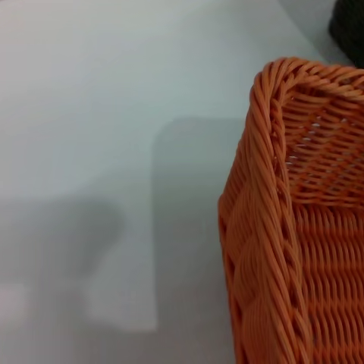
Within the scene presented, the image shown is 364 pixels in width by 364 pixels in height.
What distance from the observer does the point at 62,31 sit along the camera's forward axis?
0.396 metres

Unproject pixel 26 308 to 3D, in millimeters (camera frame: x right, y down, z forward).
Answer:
(-99, 81, 294)

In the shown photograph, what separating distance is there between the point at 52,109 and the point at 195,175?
4.85 inches

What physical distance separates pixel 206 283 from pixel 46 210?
123mm

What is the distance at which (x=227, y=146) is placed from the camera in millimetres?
373

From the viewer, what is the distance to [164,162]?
356 millimetres

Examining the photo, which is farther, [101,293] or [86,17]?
[86,17]

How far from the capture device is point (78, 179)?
0.338 meters

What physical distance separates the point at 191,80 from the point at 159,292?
7.15 inches

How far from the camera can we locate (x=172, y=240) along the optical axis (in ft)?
1.081

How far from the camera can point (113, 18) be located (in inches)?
16.12

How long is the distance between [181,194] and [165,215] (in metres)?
0.022

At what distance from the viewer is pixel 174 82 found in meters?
0.389

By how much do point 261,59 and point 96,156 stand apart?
17.7cm

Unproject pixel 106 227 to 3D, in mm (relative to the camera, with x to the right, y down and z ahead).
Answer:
(-53, 32, 325)

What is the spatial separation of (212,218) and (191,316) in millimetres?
73

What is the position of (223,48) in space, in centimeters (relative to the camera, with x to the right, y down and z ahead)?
(3.6, -11.8, 41.2)

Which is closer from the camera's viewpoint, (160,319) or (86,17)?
(160,319)

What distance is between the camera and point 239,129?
38.3 centimetres

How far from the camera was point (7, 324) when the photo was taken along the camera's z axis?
287mm
